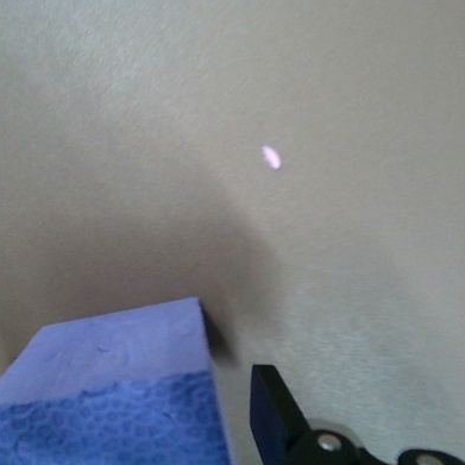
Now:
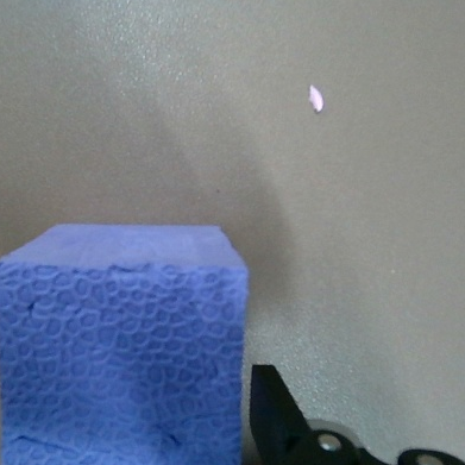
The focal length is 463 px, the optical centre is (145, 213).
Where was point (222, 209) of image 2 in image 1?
[201, 280]
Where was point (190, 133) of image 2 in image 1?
[152, 214]
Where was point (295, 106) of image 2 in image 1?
[253, 166]
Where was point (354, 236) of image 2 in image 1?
[338, 278]
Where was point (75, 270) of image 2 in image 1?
[48, 403]
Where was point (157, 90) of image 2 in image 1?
[111, 181]
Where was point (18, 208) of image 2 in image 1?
[6, 319]
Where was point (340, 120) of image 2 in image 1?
[295, 170]
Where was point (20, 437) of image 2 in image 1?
out of view
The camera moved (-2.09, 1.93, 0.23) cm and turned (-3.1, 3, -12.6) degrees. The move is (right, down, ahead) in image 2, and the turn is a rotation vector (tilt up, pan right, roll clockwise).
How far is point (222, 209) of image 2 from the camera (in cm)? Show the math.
In image 1: (201, 280)
Lens distortion: small
Without the rotation = (201, 280) rotated by (3.1, -3, 12.6) degrees = (163, 262)
Parallax in x = 163 - 222 = -59 px
Pixels from centre = 163 - 145 = 18 px
Depth = (focal length · move right - pixels from centre · move ahead) / parallax = (463 · (-2.09) - 18 · 0.23) / (-59) = (-967.67 - 4.14) / (-59) = -971.81 / (-59) = 16.5 cm
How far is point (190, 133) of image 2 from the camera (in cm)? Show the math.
In image 1: (152, 214)
Lens distortion: small
Without the rotation = (152, 214) rotated by (3.1, -3, 12.6) degrees = (130, 188)
Parallax in x = 130 - 190 = -60 px
Pixels from centre = 130 - 145 = -15 px
Depth = (focal length · move right - pixels from centre · move ahead) / parallax = (463 · (-2.09) - (-15) · 0.23) / (-60) = (-967.67 - (-3.45)) / (-60) = -964.22 / (-60) = 16.1 cm
